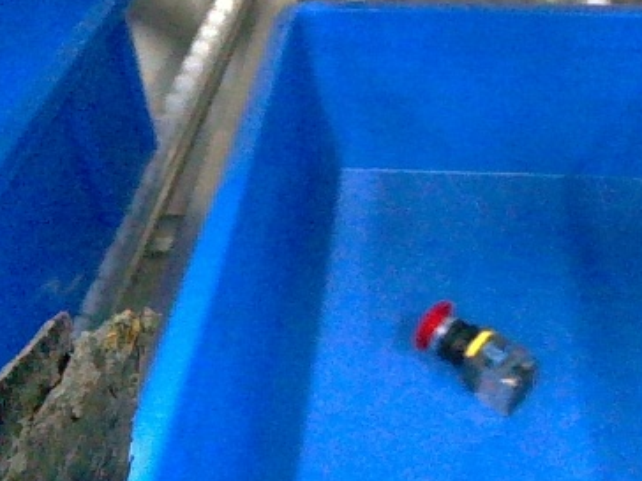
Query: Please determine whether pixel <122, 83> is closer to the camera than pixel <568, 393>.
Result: No
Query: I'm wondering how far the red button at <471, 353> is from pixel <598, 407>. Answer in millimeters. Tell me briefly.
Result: Around 92 millimeters, point to point.
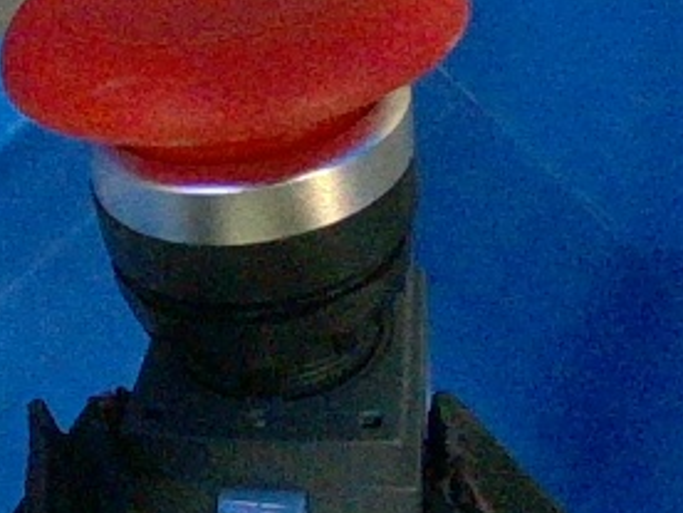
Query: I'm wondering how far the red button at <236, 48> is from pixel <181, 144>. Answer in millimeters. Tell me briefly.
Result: Around 9 millimeters, point to point.
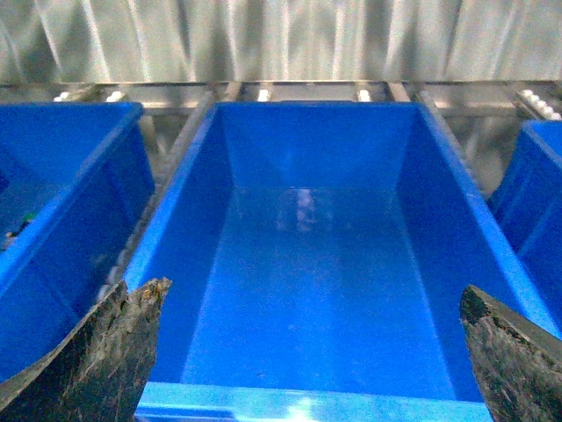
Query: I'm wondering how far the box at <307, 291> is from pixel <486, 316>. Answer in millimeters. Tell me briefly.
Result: Around 439 millimeters, point to point.
